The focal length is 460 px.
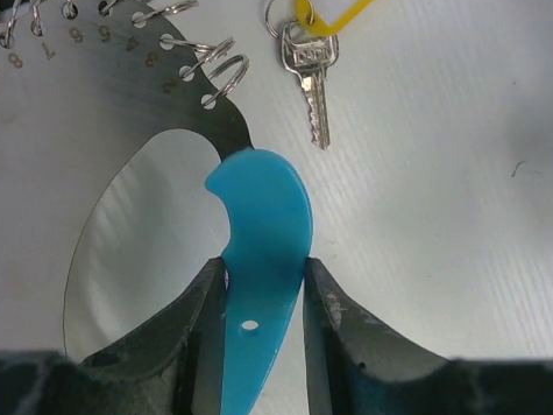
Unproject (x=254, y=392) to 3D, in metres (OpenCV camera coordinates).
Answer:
(-0.008, 0.065, 0.159)

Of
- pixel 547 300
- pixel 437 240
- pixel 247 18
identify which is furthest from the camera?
pixel 547 300

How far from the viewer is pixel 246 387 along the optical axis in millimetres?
158

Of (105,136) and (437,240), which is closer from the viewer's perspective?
(105,136)

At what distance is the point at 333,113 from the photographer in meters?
0.193

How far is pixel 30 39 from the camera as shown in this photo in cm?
12.9

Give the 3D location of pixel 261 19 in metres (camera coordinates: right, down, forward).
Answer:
(-0.006, -0.073, 0.175)

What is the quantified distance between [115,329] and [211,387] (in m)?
0.113

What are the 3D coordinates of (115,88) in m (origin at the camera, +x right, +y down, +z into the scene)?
(-0.048, -0.036, 0.134)

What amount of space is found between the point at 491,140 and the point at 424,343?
10.8 centimetres

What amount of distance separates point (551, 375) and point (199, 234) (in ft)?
0.552

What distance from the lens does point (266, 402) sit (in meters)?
0.225

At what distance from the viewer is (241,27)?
0.174 m

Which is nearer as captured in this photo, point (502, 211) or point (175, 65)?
point (175, 65)

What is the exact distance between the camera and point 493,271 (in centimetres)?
23.8

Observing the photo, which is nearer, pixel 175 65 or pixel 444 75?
pixel 175 65

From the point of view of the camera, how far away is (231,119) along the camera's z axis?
140 mm

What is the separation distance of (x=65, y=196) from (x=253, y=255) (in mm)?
62

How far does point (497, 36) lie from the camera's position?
0.202 m

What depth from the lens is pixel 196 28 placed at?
170mm

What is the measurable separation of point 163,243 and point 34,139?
7.0 cm

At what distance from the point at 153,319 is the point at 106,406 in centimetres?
5.2

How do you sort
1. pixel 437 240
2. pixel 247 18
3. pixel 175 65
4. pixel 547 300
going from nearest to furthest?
1. pixel 175 65
2. pixel 247 18
3. pixel 437 240
4. pixel 547 300
